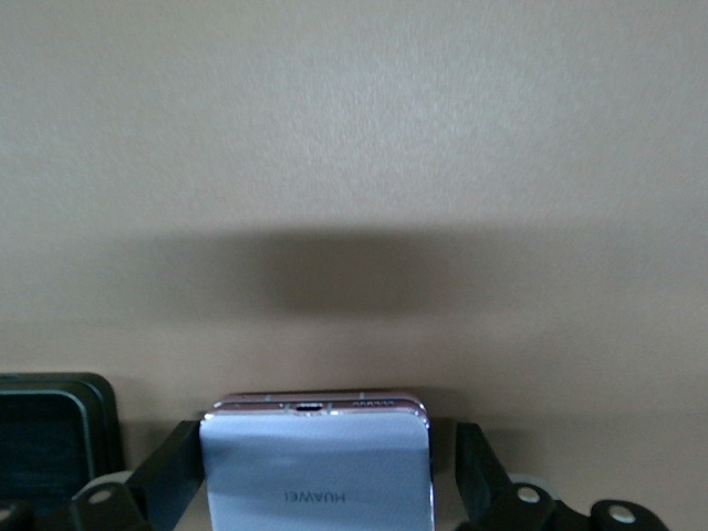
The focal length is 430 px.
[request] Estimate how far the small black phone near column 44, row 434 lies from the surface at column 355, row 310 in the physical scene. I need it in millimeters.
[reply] Straight line: 112mm.
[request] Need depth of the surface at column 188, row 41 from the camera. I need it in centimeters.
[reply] The surface at column 188, row 41 sits about 12.9cm away.
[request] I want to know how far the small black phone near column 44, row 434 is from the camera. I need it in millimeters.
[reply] Close to 143mm.
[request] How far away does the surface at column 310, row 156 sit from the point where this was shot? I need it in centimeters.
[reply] I'd estimate 13.4cm.
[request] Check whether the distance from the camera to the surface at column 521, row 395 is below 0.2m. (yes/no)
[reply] yes
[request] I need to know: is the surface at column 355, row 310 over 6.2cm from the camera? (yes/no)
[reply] yes
